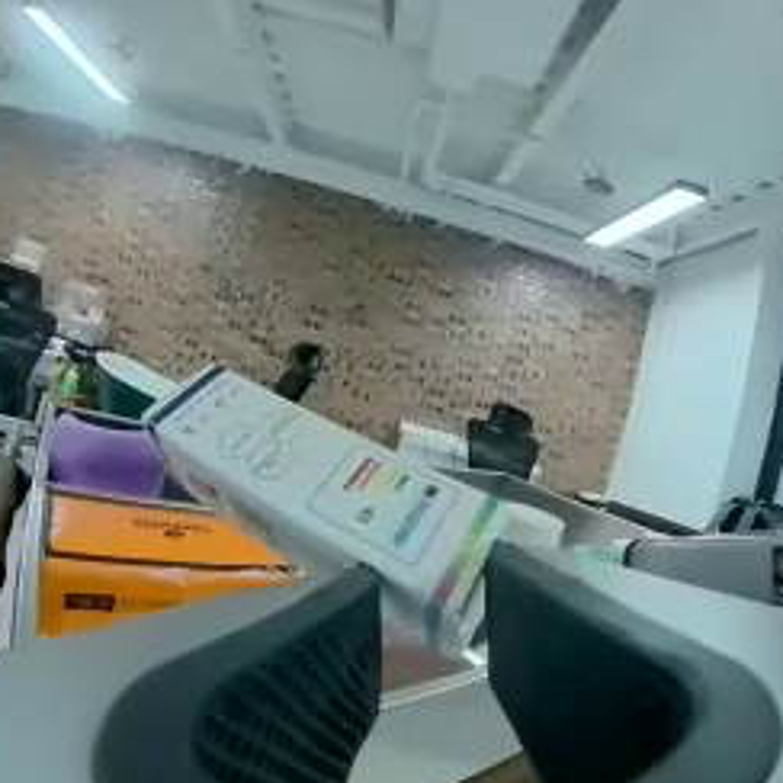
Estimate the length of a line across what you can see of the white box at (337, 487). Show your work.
Real span ≈ 3.1 cm
Edge pixels: (298, 549), (367, 441)
Span in the image = √((367 − 298)² + (549 − 441)²) = 128 px
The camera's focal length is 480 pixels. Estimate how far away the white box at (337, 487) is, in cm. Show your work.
Depth = focal length × real span ÷ span in the image = 480 × 3.1 ÷ 128 = 11.6 cm
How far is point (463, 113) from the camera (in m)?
2.910
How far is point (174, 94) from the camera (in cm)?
355.1
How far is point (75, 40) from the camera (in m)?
2.293
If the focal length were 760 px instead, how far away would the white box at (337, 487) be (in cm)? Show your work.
Depth = focal length × real span ÷ span in the image = 760 × 3.1 ÷ 128 = 18.4 cm
